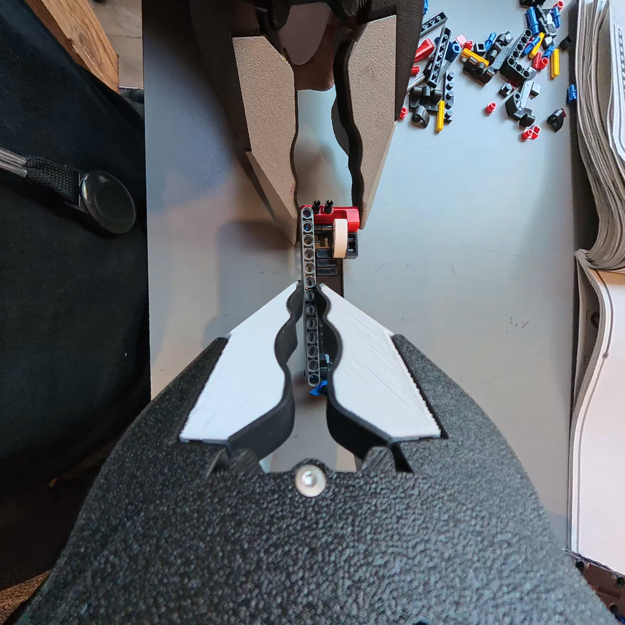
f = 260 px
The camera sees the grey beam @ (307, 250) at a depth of 15.5 cm.
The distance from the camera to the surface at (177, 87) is 18.0 cm.
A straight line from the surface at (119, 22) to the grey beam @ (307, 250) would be 124.0 cm long.
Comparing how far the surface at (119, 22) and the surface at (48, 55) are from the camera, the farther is the surface at (119, 22).
